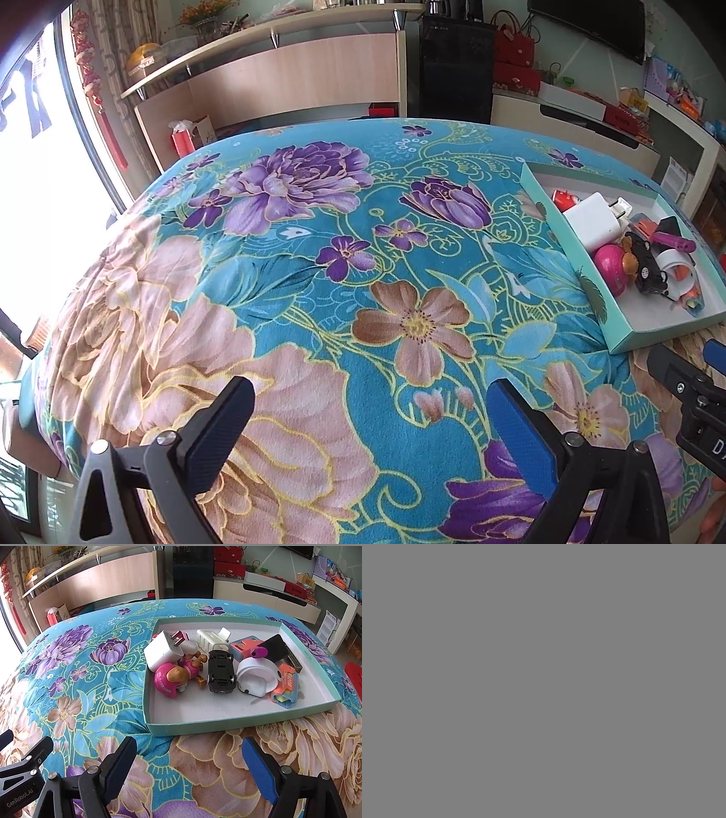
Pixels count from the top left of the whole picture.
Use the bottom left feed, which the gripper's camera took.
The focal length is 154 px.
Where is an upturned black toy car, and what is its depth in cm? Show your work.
Position in the image: (221, 671)
Opposite edges: (207, 671), (234, 671)
Size in pixels = 234 - 207 = 27 px
Actual size: about 3.5 cm
Depth = focal length * actual size / size in pixels = 154 * 3.5 / 27 = 20.0 cm
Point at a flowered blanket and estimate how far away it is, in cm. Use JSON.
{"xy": [89, 680], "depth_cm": 22.0}
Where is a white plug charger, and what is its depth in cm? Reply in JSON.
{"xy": [161, 650], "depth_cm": 18.1}
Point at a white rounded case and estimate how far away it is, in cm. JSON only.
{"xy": [256, 675], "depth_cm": 18.8}
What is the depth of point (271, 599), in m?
1.080
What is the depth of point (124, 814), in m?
0.113
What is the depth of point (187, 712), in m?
0.184
